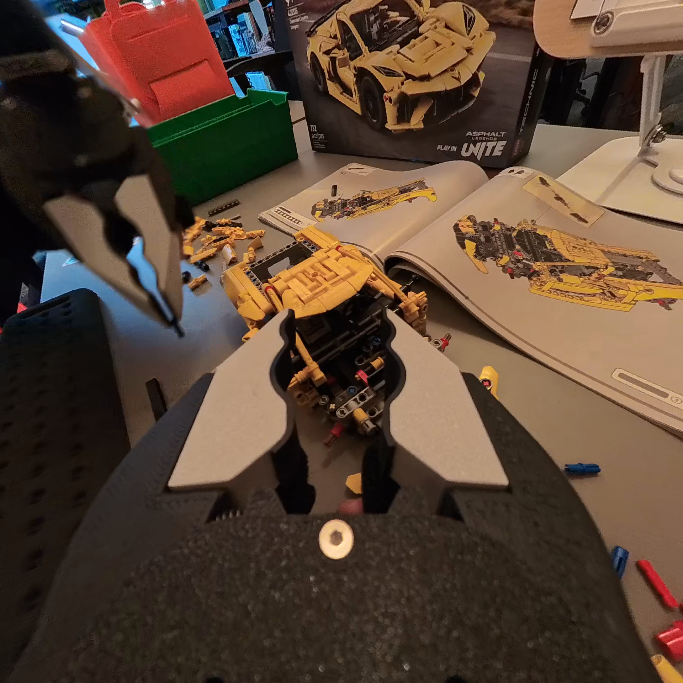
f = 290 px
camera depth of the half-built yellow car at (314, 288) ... 20.0 centimetres
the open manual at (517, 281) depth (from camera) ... 23.8 centimetres
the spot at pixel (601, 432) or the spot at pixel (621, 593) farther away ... the spot at pixel (601, 432)
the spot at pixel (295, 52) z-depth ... 47.4 centimetres
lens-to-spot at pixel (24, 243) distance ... 26.3 centimetres
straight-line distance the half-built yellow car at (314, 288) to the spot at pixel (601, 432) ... 19.5 centimetres
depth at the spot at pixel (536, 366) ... 20.0 centimetres
